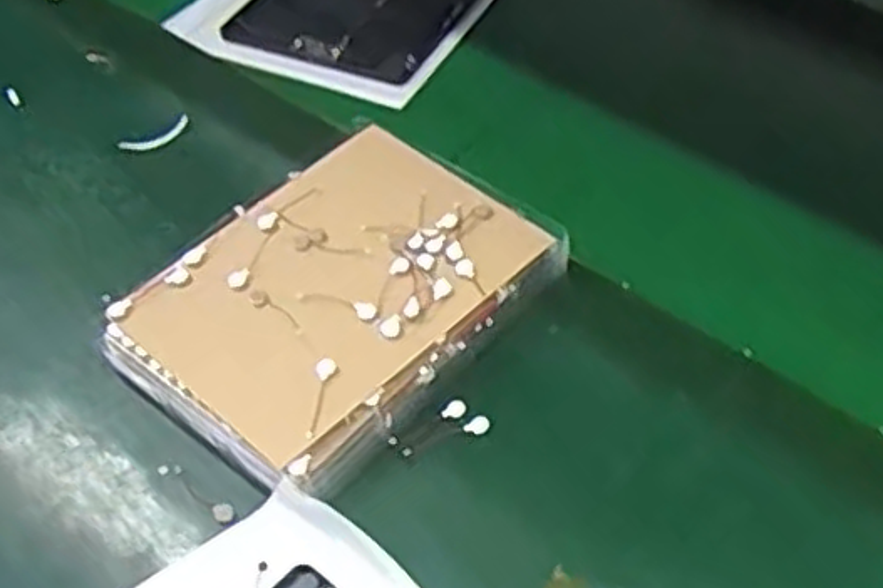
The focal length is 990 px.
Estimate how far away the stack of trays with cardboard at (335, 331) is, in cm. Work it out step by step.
Endpoints: (184, 426), (457, 174)
Real span ≈ 21.0 cm
Span in pixels = √((457 − 184)² + (426 − 174)²) = 372 px
Distance = focal length × real span ÷ span in pixels = 990 × 21.0 ÷ 372 = 55.9 cm
